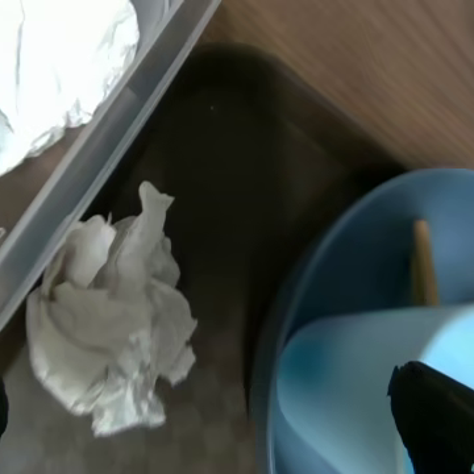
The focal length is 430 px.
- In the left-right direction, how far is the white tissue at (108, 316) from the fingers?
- Estimate: 2.8 cm to the left.
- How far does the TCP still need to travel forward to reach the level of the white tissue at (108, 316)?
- 4.4 cm forward.
